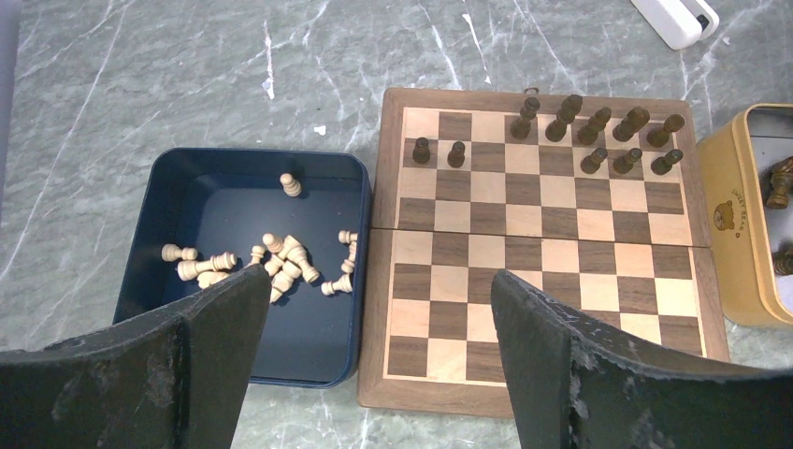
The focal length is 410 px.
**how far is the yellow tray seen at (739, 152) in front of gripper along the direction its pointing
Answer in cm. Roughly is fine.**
Approximately 18 cm.

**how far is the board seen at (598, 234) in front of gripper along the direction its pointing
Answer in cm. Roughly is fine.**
Approximately 13 cm.

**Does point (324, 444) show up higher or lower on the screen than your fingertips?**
Point (324, 444) is lower in the shot.

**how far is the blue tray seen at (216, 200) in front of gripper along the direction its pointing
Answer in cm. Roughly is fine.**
Approximately 18 cm.

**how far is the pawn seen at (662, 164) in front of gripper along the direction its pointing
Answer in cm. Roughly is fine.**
Approximately 18 cm.

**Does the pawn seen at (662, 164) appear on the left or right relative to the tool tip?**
Going by the photo, right.

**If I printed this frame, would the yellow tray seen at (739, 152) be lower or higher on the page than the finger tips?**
In the frame, the yellow tray seen at (739, 152) appears higher than the finger tips.

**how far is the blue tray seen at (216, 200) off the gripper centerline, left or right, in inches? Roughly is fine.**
My estimate is 7 in left.

